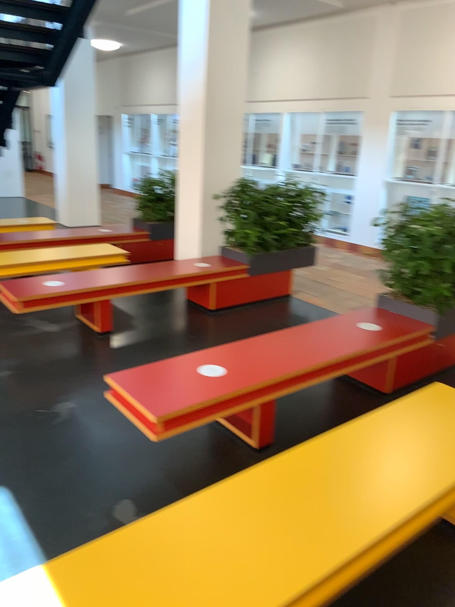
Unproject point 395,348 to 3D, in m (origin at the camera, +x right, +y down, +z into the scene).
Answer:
(1.09, 0.33, 3.26)

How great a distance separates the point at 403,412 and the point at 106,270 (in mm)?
3065

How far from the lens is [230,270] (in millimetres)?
4879

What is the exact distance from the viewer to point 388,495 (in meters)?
1.77

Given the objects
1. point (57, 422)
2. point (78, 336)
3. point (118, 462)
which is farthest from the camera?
point (78, 336)

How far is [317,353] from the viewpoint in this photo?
2980 millimetres

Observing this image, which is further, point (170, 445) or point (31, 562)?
point (170, 445)

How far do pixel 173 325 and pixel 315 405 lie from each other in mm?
1663

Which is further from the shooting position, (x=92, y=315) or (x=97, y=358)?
(x=92, y=315)

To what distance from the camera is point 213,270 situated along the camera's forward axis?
4.82 meters

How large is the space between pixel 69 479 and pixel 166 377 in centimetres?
67

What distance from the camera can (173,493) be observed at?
7.72 ft

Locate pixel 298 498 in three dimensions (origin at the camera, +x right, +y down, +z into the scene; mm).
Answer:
(250, 696, 1747)

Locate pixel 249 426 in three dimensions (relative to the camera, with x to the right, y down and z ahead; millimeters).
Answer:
(125, 731, 2838)

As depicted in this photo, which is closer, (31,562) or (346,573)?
(346,573)

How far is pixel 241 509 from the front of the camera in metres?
1.67

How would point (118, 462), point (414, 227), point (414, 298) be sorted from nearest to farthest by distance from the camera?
point (118, 462) < point (414, 227) < point (414, 298)

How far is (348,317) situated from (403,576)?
188 cm

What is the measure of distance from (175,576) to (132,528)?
223 mm

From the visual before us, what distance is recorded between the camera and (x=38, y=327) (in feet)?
14.3

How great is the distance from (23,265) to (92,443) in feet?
8.53

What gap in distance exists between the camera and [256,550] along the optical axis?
151 centimetres

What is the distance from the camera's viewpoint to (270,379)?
2646 mm
